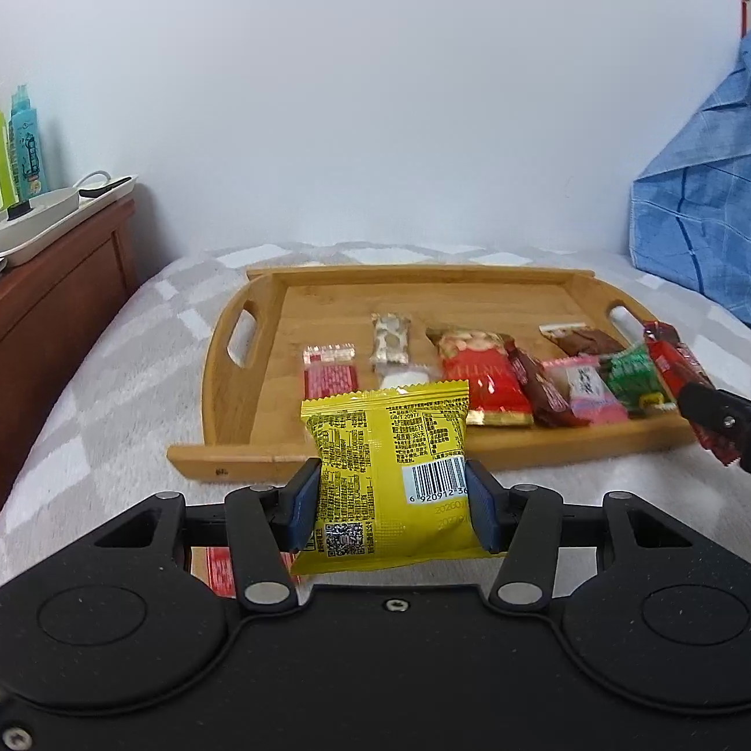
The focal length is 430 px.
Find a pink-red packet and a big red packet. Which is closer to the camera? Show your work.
Pink-red packet: at (330, 373), depth ≈ 29.9 cm
Big red packet: at (482, 376), depth ≈ 26.3 cm
Comparison: 26.3 < 29.9
Closer to the camera: big red packet
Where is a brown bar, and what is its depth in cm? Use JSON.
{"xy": [543, 387], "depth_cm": 25.8}
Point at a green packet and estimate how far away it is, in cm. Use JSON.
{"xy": [632, 373], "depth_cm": 27.7}
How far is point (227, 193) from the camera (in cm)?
57.6
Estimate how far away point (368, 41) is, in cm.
47.1
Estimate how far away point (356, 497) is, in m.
0.14
